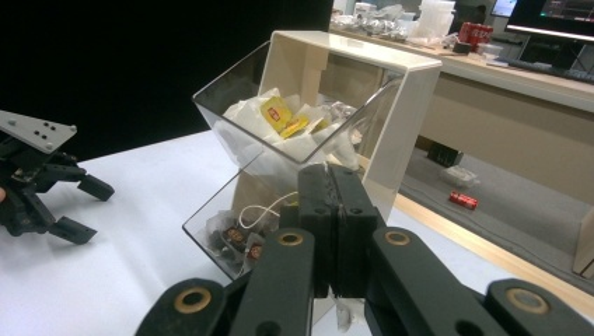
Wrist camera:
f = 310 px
In this image, the depth of the surface at column 38, row 126 is roughly 0.312 m.
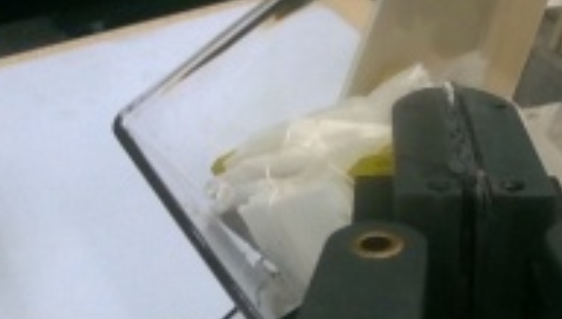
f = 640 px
In this image, the depth of the surface at column 522, row 174 is roughly 0.081 m.
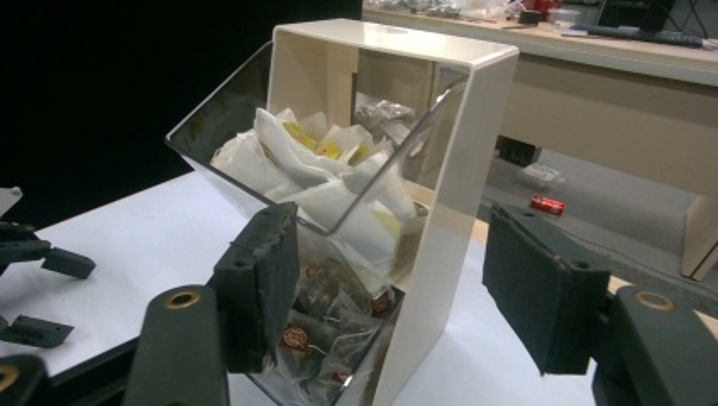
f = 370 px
In this image, the depth of the surface at column 493, row 163 is roughly 1.972 m.
